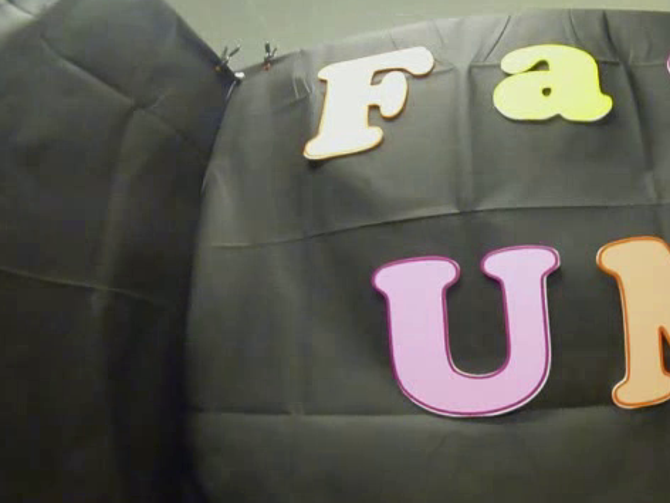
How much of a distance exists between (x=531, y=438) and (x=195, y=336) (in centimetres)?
68.6

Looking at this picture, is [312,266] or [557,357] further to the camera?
[312,266]

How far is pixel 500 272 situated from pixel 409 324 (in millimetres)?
184

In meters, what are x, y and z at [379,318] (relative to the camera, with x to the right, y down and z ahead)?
(0.077, 0.133, 0.778)

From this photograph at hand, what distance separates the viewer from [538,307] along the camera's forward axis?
0.654 metres

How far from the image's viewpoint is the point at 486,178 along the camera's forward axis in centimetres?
77.9

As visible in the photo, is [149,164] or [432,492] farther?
[149,164]

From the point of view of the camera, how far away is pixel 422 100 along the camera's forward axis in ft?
2.972

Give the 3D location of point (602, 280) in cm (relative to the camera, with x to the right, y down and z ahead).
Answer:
(42.0, 4.3, 62.1)

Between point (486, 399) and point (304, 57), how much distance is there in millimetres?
1044

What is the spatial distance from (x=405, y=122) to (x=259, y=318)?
0.528 meters

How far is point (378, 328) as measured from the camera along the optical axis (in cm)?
77.2

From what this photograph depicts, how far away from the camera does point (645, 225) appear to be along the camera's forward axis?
0.617 m

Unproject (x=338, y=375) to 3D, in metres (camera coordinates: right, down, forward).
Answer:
(0.000, 0.243, 0.766)

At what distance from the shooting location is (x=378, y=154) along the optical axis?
899mm

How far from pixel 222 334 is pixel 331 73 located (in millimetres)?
723

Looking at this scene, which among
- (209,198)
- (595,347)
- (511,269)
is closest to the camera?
(595,347)

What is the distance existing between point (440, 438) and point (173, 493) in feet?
1.738

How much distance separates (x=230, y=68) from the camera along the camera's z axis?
1.150 meters

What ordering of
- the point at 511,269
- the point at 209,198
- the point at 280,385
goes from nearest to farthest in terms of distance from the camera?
the point at 511,269, the point at 280,385, the point at 209,198

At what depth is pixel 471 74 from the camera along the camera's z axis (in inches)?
34.51

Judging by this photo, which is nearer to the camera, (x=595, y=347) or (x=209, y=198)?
(x=595, y=347)

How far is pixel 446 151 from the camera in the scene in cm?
83.5
